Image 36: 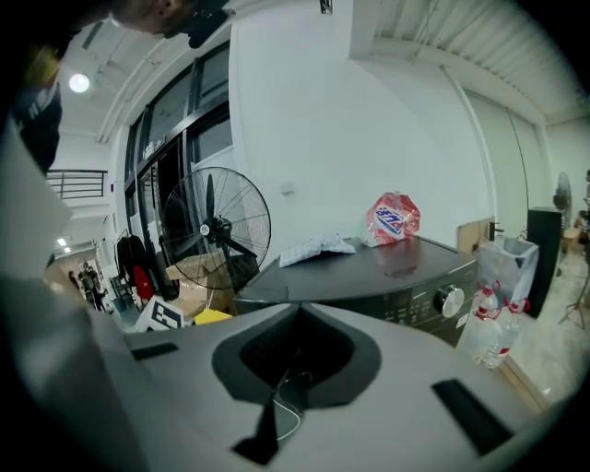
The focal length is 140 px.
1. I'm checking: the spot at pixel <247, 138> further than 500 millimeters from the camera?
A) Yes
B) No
A) Yes
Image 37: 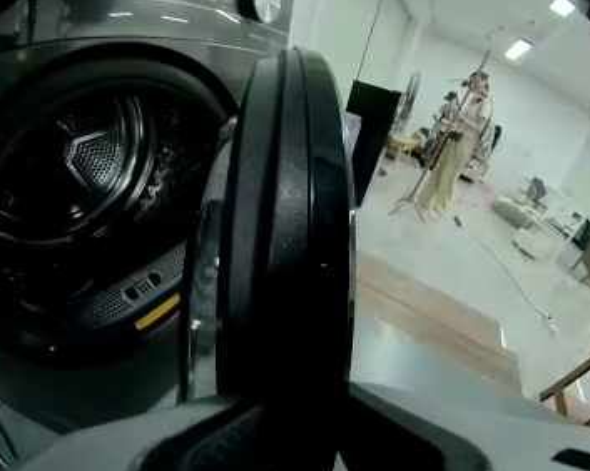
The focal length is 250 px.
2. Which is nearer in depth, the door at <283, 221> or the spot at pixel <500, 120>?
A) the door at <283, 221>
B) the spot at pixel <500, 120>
A) the door at <283, 221>
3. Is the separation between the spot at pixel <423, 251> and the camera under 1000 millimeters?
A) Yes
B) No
B) No
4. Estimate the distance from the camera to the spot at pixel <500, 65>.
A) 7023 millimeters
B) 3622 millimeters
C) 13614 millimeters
B) 3622 millimeters
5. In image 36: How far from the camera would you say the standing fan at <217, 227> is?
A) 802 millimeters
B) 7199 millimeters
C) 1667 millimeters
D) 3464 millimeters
A) 802 millimeters
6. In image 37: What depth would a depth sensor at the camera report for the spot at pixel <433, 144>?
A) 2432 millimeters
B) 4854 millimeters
A) 2432 millimeters
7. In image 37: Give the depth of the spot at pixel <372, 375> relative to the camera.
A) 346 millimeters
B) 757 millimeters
B) 757 millimeters
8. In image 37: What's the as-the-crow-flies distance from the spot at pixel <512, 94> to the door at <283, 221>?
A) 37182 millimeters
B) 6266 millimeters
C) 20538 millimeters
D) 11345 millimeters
B) 6266 millimeters
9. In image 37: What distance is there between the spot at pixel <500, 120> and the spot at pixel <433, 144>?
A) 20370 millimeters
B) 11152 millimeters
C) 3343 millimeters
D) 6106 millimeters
C) 3343 millimeters
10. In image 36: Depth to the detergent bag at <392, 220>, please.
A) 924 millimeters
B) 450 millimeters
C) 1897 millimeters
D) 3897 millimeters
B) 450 millimeters
